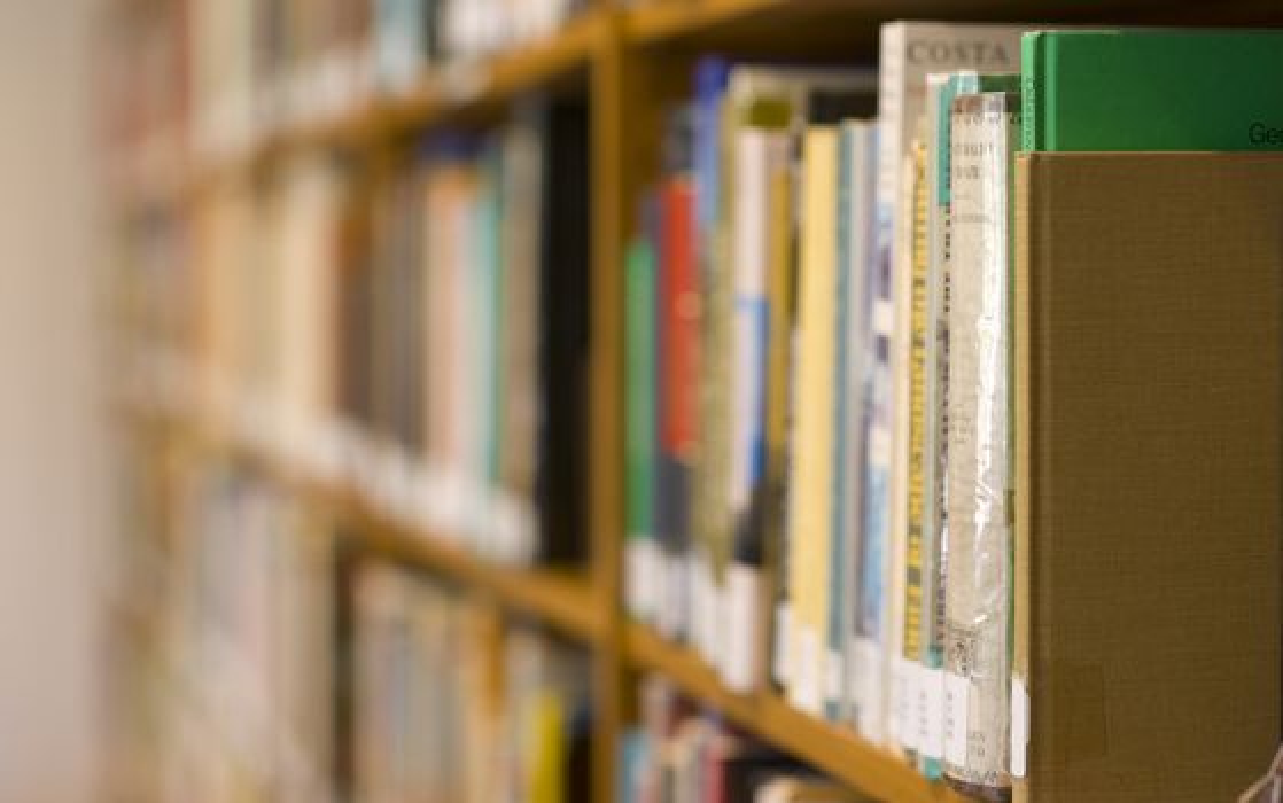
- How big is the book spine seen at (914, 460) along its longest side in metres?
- 0.25 meters
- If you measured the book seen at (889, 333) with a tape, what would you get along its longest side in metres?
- 0.30 meters
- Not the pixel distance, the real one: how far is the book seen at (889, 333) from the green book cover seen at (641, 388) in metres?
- 0.34 meters
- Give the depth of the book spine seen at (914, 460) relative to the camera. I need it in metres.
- 1.27 meters
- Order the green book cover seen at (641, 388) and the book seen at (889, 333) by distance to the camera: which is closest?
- the book
